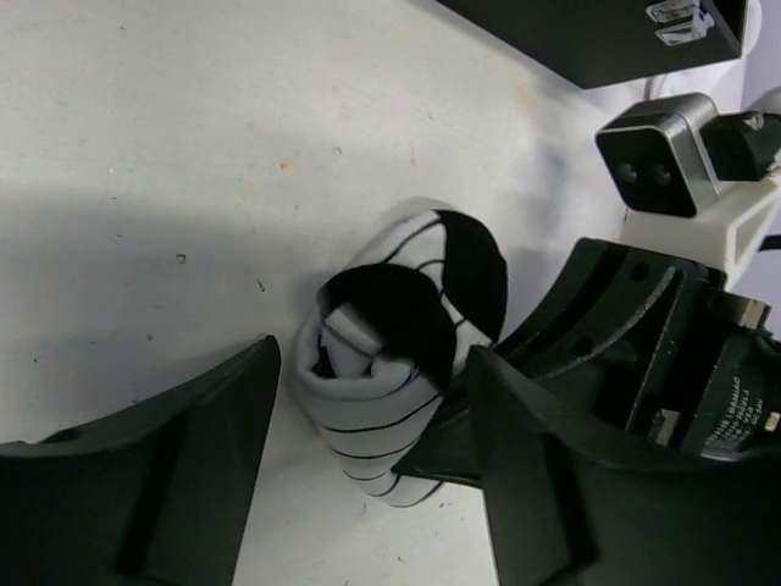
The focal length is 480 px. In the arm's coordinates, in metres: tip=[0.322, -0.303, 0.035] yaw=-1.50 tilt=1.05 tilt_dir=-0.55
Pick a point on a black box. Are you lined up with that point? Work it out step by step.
Black box: at (598, 43)
Spot straight below the gripper: (369, 352)
Error right in the image ≈ 0.123 m
Error up in the image ≈ 0.125 m
Image right, in the arm's axes = (cos(yaw), sin(yaw)) = (cos(-1.50), sin(-1.50)) = (0.071, -0.997)
Image up, in the arm's axes = (-sin(yaw), cos(yaw)) = (0.997, 0.071)
Move = error right × image right + error up × image up = 0.123 × (0.071, -0.997) + 0.125 × (0.997, 0.071) = (0.133, -0.114) m
Target = tip + move = (0.322, -0.303) + (0.133, -0.114) = (0.455, -0.417) m
Distance to move = √(0.133² + (-0.114)²) = 0.175 m
Lined up (within 0.02 m)? 0.175 ≥ 0.02, so no
